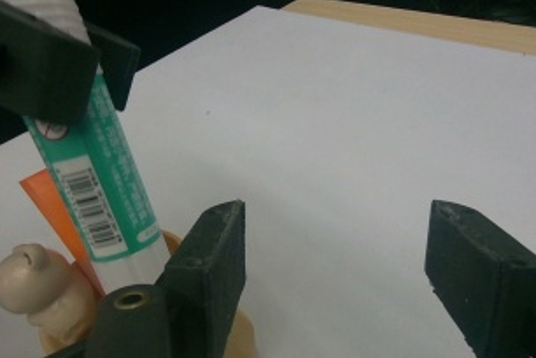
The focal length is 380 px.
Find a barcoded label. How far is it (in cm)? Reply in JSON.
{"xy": [74, 171], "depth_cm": 11.2}
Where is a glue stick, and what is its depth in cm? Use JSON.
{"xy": [84, 150], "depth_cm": 11.0}
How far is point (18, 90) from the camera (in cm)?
9.3
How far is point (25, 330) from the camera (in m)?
0.248
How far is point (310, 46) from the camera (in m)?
0.451
